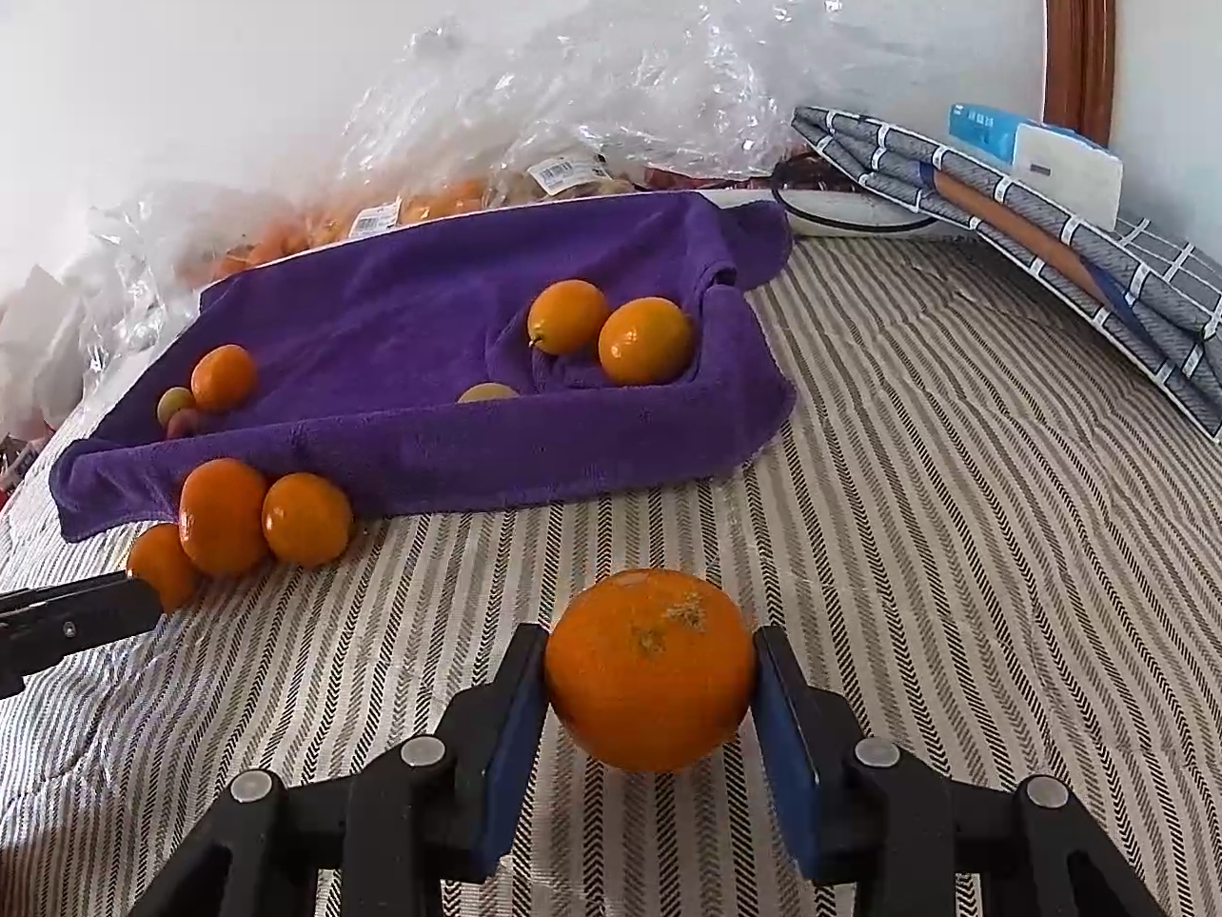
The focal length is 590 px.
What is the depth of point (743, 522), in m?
0.178
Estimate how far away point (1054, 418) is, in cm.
19.8
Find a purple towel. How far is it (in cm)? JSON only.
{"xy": [370, 335], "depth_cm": 28.5}
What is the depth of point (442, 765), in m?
0.074
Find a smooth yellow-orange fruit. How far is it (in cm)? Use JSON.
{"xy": [650, 653], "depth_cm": 10.2}
